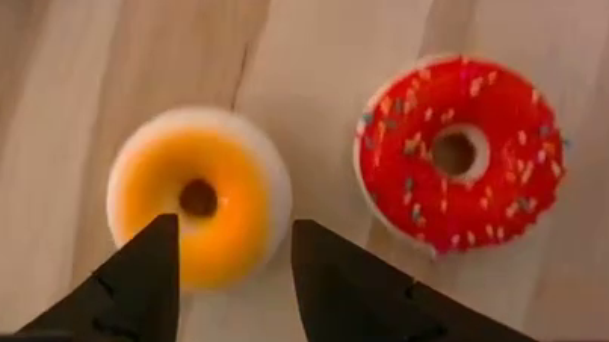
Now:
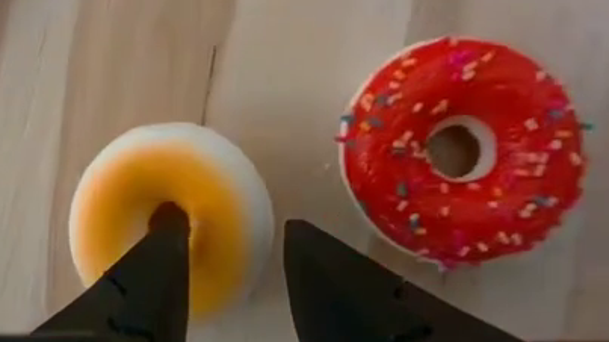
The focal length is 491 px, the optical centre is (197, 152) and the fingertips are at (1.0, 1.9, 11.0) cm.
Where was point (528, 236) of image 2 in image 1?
[509, 231]
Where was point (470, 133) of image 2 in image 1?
[469, 140]
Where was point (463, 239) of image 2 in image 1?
[455, 230]
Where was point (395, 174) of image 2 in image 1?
[403, 171]
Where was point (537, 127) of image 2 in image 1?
[526, 139]
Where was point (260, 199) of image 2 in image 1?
[280, 181]
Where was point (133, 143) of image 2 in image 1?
[169, 124]
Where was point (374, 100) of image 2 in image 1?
[391, 105]
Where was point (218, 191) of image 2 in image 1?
[242, 172]
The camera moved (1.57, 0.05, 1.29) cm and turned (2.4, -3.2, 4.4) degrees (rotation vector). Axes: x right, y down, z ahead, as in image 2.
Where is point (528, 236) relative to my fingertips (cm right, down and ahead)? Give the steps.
Same point in image 1: (509, 231)
Lens distortion: small
Without the rotation = (509, 231) rotated by (-2.4, 3.2, -4.4) degrees = (558, 229)
Disparity in x = 558 − 528 = 30 px
Pixels from centre = 558 − 197 = 361 px
Depth = (focal length × move right − pixels from centre × move ahead) / disparity = (491 × 1.57 − 361 × 1.29) / 30 = (770.87 − 465.69) / 30 = 305.18 / 30 = 10.2 cm
Right of the camera = (x − centre x) × depth / focal length = (528 − 197) × 10.2 / 491 = 6.9 cm
Down from the camera = (y − centre y) × depth / focal length = (236 − 152) × 10.2 / 491 = 1.7 cm
From the fingertips = (right, down, depth) − fingertips = (6.9, 1.7, 10.2) − (1.0, 1.9, 11.0) = (5.9, -0.2, -0.8) cm
Between the fingers? no
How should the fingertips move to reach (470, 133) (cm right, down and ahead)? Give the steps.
Same point in image 1: (469, 140)
Lens distortion: small
Without the rotation = (469, 140) rotated by (-2.4, 3.2, -4.4) degrees = (505, 138)
Disparity in x = 505 − 470 = 35 px
Pixels from centre = 505 − 197 = 308 px
Depth = (focal length × move right − pixels from centre × move ahead) / disparity = (491 × 1.57 − 308 × 1.29) / 35 = (770.87 − 397.32) / 35 = 373.55 / 35 = 10.7 cm
Right of the camera = (x − centre x) × depth / focal length = (470 − 197) × 10.7 / 491 = 5.9 cm
Down from the camera = (y − centre y) × depth / focal length = (133 − 152) × 10.7 / 491 = -0.4 cm
From the fingertips = (right, down, depth) − fingertips = (5.9, -0.4, 10.7) − (1.0, 1.9, 11.0) = (4.9, -2.3, -0.3) cm
Between the fingers? no
